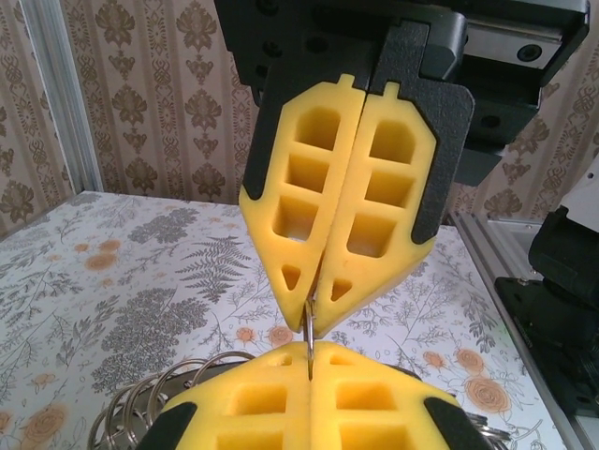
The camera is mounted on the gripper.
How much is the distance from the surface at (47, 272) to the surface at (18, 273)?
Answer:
1.4 inches.
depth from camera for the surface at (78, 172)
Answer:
28.5 inches.
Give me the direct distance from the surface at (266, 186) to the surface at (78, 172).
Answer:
30.5 inches.
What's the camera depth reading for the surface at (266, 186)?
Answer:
3.7 inches.
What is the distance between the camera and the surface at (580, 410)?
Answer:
13.0 inches.
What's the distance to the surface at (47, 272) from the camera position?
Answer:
18.9 inches.
